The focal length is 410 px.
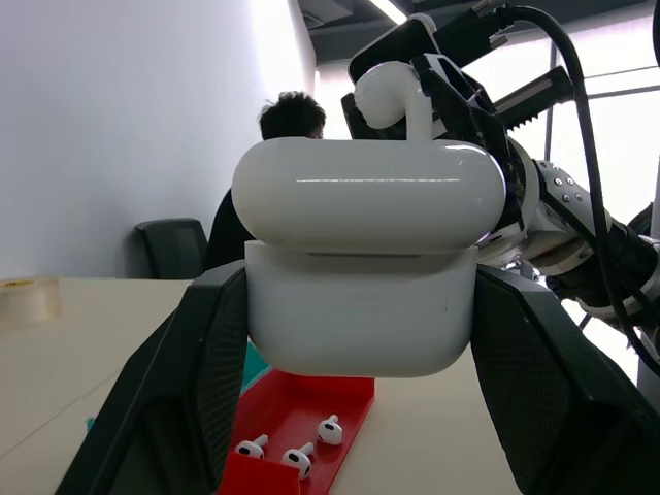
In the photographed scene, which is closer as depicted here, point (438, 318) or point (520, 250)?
point (438, 318)

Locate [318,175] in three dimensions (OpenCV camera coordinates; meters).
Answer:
(-0.002, -0.013, 0.074)

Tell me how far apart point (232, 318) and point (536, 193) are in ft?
0.672

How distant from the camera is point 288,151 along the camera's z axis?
0.250 ft

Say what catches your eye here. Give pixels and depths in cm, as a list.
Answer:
- red tray (310, 396): 36.3 cm

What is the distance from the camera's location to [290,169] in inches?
2.91

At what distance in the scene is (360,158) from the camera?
75mm

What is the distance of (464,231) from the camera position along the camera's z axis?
0.075 meters

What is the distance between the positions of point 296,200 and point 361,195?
0.012 meters

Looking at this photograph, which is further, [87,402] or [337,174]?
[87,402]

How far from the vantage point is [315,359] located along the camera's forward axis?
87 millimetres

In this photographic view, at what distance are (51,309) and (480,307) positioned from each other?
27.75 inches

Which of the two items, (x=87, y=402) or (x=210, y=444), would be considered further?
(x=87, y=402)

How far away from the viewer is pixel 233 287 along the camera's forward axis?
0.266 feet

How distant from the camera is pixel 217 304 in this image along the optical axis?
73 mm

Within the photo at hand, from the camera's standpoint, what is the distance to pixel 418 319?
84 mm

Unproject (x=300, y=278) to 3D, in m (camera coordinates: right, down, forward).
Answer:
(-0.006, 0.006, 0.086)

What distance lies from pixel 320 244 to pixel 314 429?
0.914 ft
